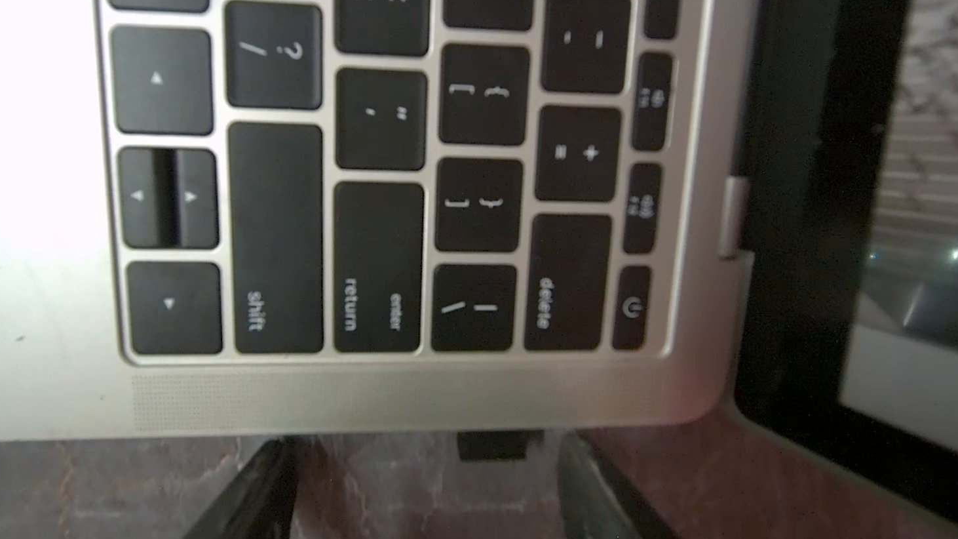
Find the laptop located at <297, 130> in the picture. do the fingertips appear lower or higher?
In the picture, the fingertips appear lower than the laptop located at <297, 130>.
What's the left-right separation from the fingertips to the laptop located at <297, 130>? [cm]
To line the gripper up with the laptop located at <297, 130>, it needs to move 2.3 cm left.
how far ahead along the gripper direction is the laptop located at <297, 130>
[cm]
In the gripper's forward direction, the gap from the tips to the laptop located at <297, 130> measures 1.4 cm.
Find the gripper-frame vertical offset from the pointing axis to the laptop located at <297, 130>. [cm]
In the tool frame, the up-or-down offset from the tool line to the laptop located at <297, 130> is 6.5 cm up.
